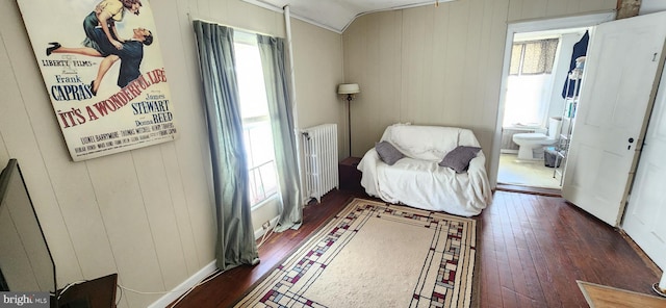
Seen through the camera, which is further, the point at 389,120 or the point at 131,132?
the point at 389,120

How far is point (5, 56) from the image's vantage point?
1.12 meters

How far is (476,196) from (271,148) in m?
2.16

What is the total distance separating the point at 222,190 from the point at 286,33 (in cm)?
166

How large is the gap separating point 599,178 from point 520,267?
4.91 ft

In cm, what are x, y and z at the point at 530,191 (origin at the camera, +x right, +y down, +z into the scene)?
(249, 48, 341)

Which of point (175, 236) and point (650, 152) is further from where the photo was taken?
point (650, 152)

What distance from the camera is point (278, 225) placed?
283 cm

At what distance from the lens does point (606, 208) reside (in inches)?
104

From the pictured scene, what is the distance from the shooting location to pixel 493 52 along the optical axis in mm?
3189

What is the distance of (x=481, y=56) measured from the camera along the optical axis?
3.26 m

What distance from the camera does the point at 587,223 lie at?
2701 millimetres

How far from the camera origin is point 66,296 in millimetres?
1278

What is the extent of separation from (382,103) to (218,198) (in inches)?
105

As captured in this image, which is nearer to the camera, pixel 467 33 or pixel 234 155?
pixel 234 155

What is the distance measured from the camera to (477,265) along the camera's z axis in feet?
7.00

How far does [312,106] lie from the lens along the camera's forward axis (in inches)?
129

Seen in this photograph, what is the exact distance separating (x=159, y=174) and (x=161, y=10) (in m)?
1.01

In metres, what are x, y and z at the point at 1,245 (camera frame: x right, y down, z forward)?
(-0.88, 0.24, 0.72)

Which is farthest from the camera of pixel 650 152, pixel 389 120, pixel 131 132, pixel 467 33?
pixel 389 120

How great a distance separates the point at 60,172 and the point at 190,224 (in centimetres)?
83

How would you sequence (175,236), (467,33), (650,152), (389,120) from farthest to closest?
1. (389,120)
2. (467,33)
3. (650,152)
4. (175,236)

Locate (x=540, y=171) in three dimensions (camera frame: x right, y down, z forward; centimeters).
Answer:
(326, 27, 424)
